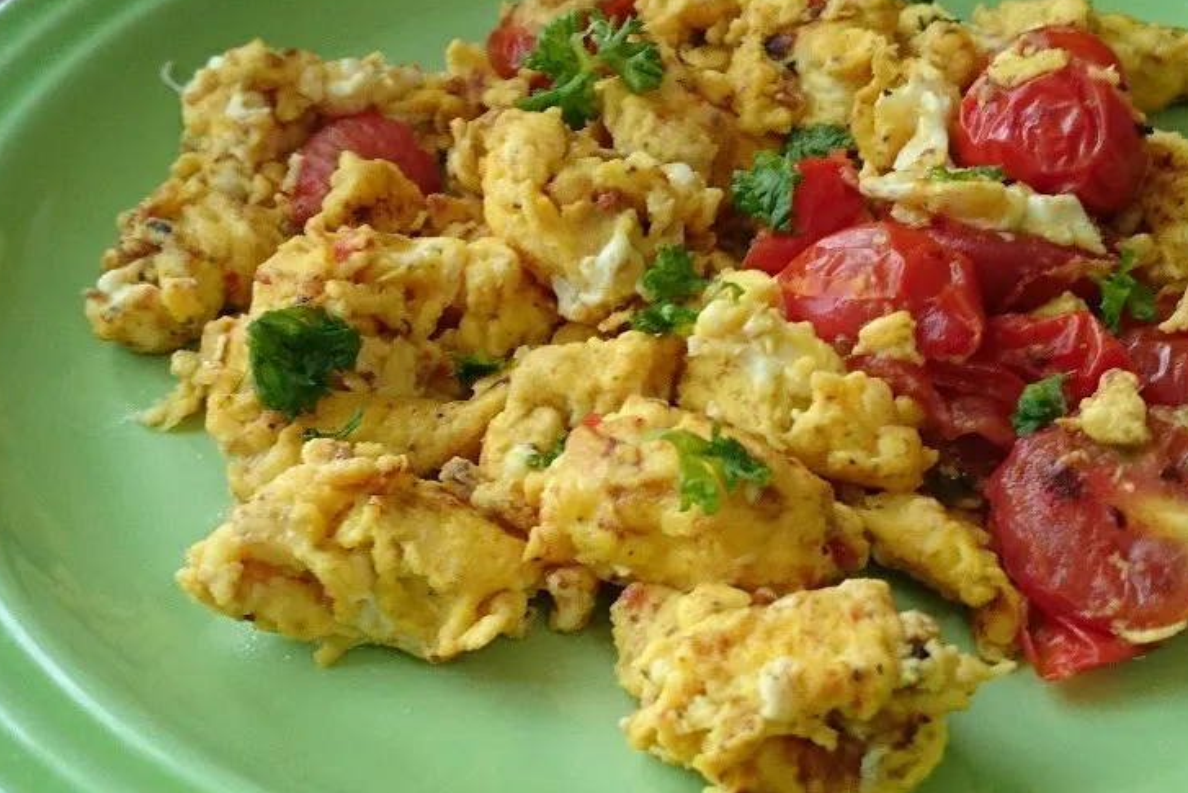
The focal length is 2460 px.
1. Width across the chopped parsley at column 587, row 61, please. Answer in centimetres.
2.0 cm
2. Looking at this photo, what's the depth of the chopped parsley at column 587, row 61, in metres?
0.346 m
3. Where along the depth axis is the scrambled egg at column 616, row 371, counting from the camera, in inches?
12.3 in
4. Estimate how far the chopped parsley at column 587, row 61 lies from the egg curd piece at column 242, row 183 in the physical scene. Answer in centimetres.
5.2 cm
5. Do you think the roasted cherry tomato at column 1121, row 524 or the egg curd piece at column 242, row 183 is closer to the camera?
the roasted cherry tomato
